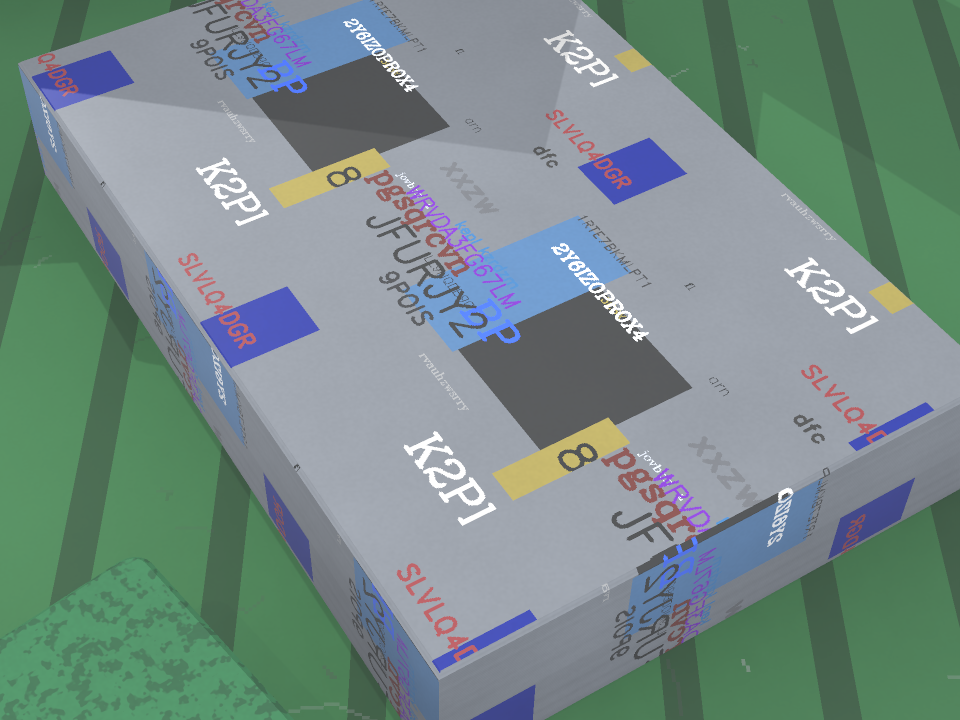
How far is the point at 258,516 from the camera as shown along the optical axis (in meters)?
0.285

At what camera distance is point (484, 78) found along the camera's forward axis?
0.319m

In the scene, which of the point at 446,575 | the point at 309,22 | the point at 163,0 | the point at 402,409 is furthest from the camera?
the point at 163,0

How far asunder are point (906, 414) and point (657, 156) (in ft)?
0.238

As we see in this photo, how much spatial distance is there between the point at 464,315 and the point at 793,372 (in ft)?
0.184

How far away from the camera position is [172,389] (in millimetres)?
304

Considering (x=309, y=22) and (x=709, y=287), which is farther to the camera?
(x=309, y=22)

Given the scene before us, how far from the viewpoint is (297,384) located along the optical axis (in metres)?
0.265

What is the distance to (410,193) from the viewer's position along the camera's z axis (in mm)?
296

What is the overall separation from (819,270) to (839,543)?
0.048 m

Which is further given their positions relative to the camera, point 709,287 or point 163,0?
point 163,0

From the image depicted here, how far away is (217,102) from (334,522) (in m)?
0.104

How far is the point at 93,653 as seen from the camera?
0.769 feet

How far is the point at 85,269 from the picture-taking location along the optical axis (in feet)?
1.067

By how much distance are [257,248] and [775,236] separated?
0.093 m

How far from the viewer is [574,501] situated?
0.249 metres

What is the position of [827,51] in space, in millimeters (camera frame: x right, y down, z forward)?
(81, -72, 377)

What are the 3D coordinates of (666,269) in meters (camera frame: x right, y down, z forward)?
(0.033, -0.016, 0.284)

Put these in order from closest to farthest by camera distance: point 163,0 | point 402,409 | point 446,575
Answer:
point 446,575 < point 402,409 < point 163,0

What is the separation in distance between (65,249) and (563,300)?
4.41 inches

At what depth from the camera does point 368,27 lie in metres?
0.329

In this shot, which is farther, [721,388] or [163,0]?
[163,0]

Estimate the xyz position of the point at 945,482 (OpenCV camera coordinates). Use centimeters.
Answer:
(8.2, 2.2, 28.4)
